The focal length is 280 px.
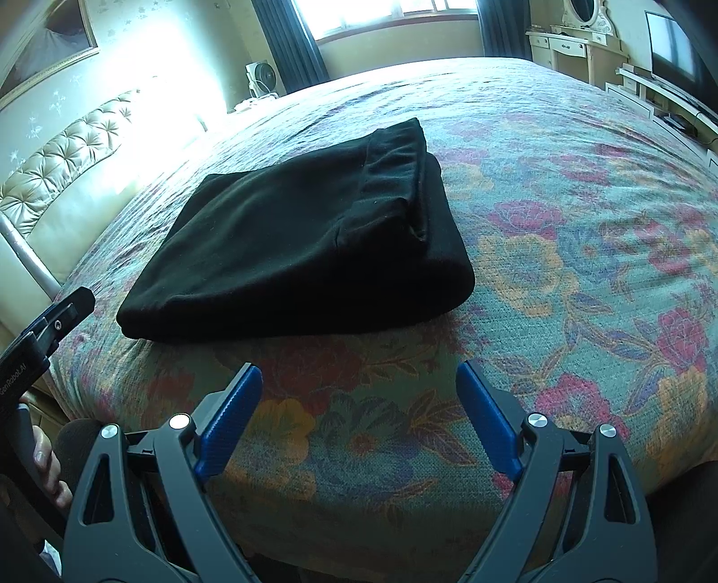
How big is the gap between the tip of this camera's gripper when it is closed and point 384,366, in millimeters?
17

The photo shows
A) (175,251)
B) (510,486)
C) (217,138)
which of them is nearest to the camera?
(510,486)

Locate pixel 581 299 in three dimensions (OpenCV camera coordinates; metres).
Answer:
(0.131, 0.007, 0.125)

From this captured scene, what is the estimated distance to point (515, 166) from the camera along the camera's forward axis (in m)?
0.220

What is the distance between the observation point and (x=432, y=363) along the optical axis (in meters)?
0.133

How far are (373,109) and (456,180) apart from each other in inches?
14.78

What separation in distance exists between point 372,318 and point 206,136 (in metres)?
1.512

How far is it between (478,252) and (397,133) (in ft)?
0.368

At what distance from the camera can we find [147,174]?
3.111ft

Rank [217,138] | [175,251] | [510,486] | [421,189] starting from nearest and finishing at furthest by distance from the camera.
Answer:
[510,486], [421,189], [175,251], [217,138]

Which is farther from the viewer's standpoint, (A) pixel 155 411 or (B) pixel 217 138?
(B) pixel 217 138

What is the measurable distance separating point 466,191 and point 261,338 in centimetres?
19.9

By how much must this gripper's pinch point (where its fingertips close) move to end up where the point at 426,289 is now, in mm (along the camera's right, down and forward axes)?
(32, -36, 2)

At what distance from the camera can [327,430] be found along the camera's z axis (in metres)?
0.124

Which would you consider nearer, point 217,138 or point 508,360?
point 508,360

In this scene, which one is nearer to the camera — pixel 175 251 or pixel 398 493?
pixel 398 493

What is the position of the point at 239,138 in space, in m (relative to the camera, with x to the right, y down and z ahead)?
(-0.366, -0.460, 0.708)

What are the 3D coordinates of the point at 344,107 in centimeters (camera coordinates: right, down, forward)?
(-3.4, -43.1, 56.2)

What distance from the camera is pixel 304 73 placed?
2.208 m

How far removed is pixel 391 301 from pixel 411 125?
15.0cm

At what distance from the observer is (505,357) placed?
12.2 cm

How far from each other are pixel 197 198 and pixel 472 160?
1.033 ft

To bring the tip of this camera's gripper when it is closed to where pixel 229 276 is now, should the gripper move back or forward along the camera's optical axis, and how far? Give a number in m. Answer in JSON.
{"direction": "forward", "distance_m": 0.032}

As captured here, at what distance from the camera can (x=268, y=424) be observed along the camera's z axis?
0.133 meters

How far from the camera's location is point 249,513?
0.099 metres

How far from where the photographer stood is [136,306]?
0.182 metres

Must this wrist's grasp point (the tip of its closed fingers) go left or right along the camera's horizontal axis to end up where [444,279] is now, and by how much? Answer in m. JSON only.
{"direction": "right", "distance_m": 0.039}
